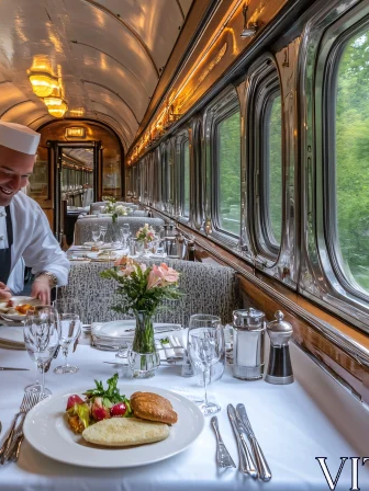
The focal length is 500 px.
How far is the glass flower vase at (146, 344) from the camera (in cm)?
148.8
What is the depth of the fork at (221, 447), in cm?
96.1
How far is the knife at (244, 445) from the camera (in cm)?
97.6
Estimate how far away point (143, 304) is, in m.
1.48
